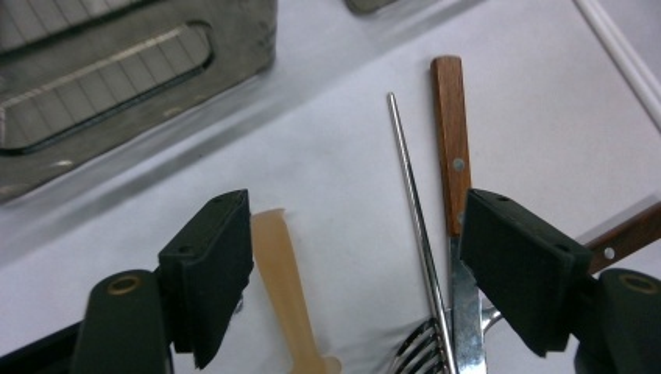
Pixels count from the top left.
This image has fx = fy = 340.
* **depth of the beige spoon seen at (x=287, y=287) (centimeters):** 15.4
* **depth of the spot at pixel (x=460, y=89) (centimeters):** 18.4
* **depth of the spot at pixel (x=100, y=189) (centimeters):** 15.7
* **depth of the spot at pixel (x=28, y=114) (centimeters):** 10.8
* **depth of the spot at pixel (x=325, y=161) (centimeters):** 17.6
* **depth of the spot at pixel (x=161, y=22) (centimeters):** 10.5
